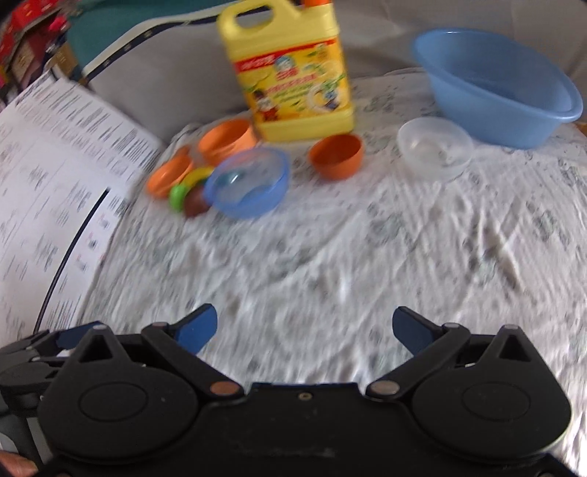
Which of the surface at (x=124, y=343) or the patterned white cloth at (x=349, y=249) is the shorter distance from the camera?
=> Closer: the surface at (x=124, y=343)
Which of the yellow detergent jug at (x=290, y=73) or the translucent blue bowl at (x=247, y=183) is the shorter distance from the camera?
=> Closer: the yellow detergent jug
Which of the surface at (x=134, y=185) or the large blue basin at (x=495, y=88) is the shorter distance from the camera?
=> Closer: the large blue basin at (x=495, y=88)
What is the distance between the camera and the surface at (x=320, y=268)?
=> The camera is 260 mm from the surface at (x=320, y=268).
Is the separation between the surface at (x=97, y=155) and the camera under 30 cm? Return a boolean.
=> false
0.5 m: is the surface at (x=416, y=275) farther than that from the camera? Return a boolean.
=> false
